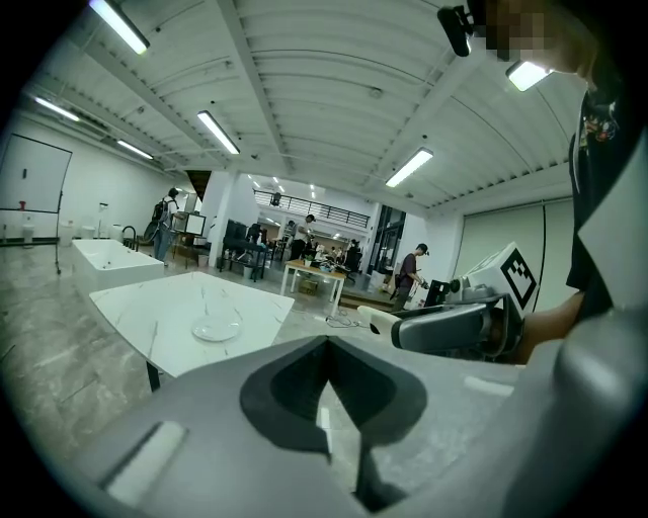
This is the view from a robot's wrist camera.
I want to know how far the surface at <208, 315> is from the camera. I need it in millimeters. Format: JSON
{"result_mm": 473}
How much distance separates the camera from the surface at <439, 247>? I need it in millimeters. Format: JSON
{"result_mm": 3171}
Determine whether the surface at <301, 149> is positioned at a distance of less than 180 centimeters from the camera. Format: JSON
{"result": false}
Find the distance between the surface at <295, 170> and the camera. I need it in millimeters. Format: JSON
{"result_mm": 3447}
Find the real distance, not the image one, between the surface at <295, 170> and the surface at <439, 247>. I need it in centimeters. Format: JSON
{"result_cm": 399.5}
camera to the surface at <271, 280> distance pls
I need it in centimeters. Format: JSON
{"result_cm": 380.6}
